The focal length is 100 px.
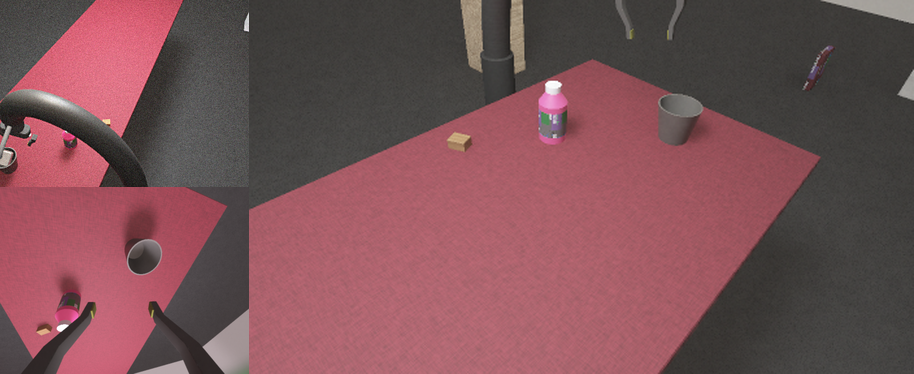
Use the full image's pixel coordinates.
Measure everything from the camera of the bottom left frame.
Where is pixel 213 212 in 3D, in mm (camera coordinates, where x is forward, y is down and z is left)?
(305, -209, -273)

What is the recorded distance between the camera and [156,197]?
0.810 ft

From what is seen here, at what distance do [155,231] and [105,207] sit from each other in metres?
0.151

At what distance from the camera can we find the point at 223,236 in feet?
4.067

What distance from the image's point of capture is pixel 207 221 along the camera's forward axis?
1.039ft

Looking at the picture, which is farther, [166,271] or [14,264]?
[166,271]

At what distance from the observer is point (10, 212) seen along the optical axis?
200mm

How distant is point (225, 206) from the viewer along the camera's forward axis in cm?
30.5

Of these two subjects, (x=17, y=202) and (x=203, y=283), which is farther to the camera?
(x=203, y=283)

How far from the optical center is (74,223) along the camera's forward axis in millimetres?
236

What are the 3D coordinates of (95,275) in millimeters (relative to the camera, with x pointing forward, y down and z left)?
(325, -15, 94)

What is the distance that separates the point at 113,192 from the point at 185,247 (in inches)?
11.03

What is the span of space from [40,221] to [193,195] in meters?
0.384

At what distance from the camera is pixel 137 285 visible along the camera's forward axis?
1.285 feet

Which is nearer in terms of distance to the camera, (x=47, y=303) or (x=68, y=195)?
(x=68, y=195)

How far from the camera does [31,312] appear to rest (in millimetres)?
340

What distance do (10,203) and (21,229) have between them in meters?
0.045
